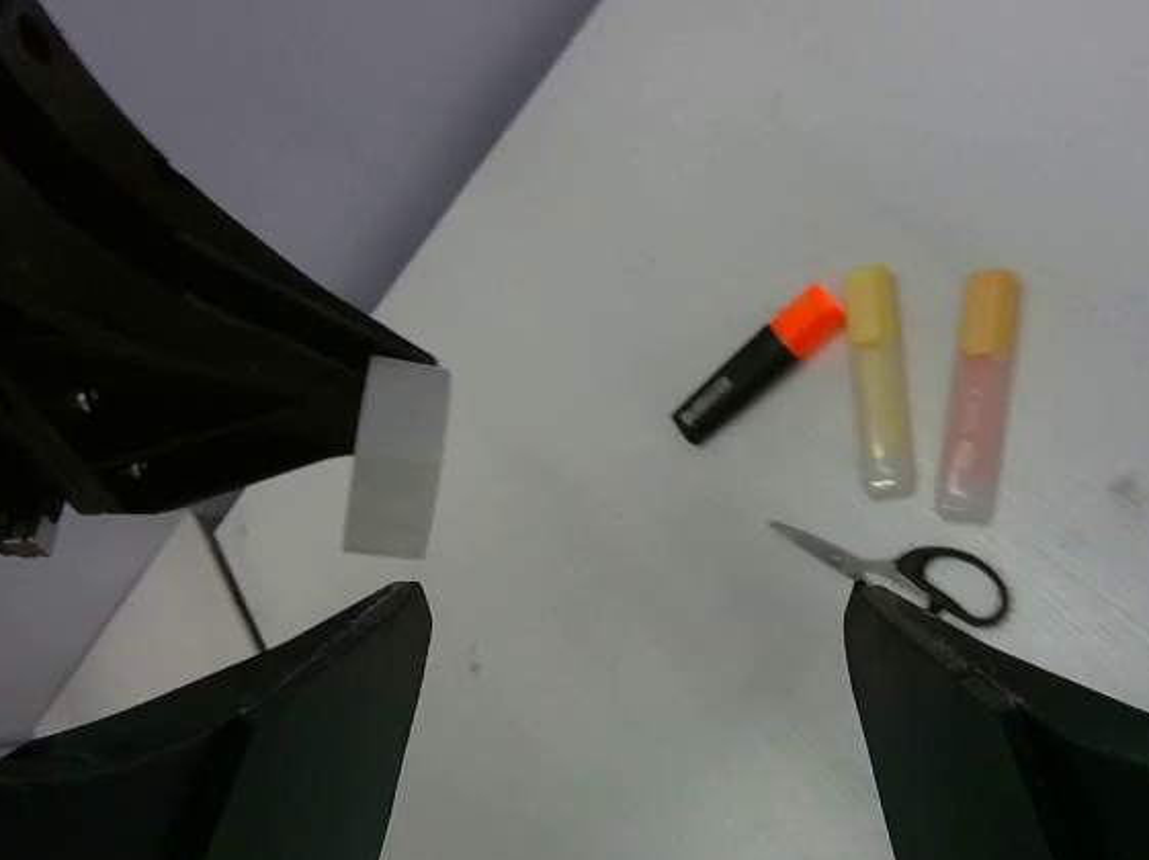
**Question:** To move the black-handled scissors farther from the middle of the picture, which way would it have to go, right or left?
**Answer:** Right.

**Question:** If you faced the camera, which of your ears, left or right, would be farther from the black-handled scissors?
**Answer:** Right.

